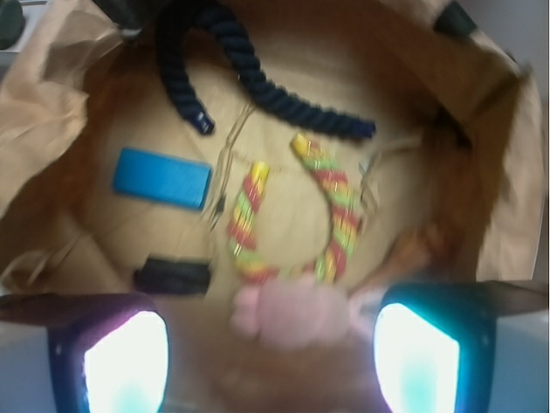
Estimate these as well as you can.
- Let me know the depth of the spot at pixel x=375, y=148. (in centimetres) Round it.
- 22 cm.
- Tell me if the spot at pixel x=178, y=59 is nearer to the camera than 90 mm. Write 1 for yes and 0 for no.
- 0
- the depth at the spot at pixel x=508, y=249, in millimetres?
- 120 mm.
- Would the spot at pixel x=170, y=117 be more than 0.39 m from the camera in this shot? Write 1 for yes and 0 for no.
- 0
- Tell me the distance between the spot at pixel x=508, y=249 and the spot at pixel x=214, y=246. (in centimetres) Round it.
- 17 cm.
